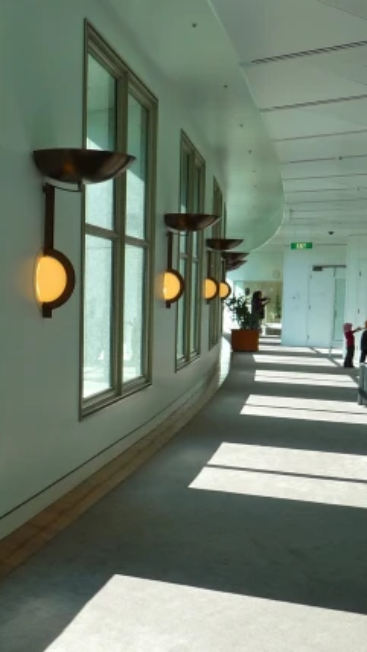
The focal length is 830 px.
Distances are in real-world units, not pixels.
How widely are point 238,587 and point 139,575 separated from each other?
0.53 metres

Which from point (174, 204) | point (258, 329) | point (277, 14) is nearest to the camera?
point (277, 14)

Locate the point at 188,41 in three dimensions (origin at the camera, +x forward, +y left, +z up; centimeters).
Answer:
(746, -3, 239)

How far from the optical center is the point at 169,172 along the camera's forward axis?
30.3ft

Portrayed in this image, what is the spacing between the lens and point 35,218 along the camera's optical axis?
5130mm

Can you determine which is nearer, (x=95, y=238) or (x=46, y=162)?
(x=46, y=162)

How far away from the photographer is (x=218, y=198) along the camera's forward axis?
14.6m

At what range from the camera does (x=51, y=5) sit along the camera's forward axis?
537 cm

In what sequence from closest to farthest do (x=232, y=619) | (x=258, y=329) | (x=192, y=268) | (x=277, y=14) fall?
(x=232, y=619) < (x=277, y=14) < (x=192, y=268) < (x=258, y=329)

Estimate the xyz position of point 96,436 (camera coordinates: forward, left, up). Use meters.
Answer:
(6.58, 0.69, -0.88)

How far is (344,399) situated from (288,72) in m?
5.96

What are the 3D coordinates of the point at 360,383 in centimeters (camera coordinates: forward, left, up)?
(1161, -244, -80)

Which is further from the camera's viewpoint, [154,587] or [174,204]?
[174,204]

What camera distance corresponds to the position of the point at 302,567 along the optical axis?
14.7 ft

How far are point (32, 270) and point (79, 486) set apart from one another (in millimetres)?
1782

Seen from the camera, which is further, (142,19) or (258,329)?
(258,329)

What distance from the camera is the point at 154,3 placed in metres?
6.55

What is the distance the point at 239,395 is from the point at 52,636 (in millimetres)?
9308

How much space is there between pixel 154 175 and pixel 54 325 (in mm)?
3384

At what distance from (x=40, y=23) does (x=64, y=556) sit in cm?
313

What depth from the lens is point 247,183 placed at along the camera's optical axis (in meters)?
15.4

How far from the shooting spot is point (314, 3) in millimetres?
5964

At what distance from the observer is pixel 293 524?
5.37 metres
